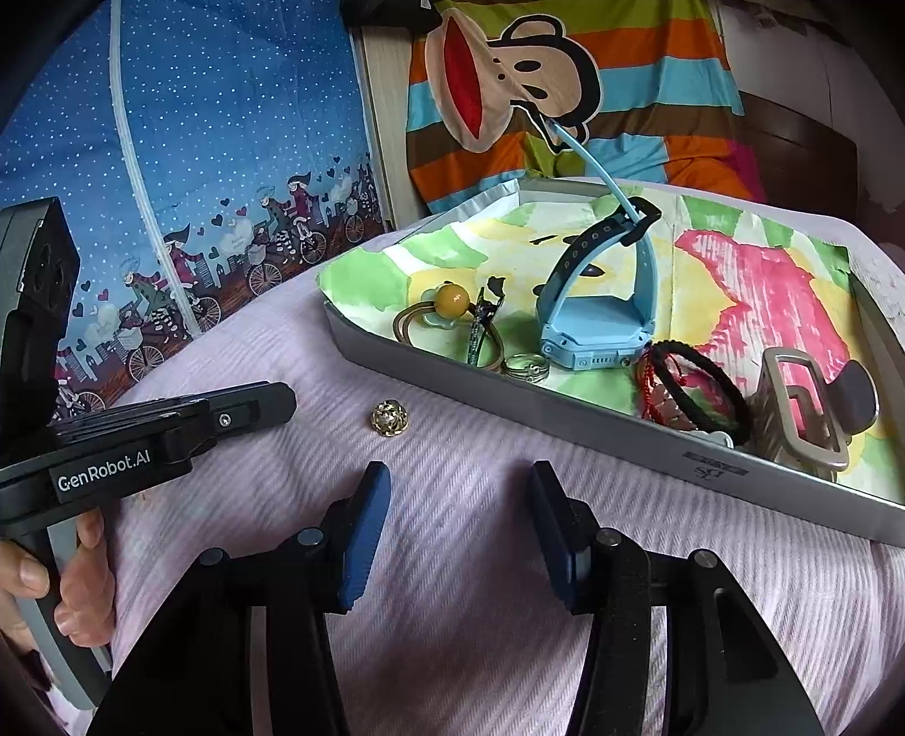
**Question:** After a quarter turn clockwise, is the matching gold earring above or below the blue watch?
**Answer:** above

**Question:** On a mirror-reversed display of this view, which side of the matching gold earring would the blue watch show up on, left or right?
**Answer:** left

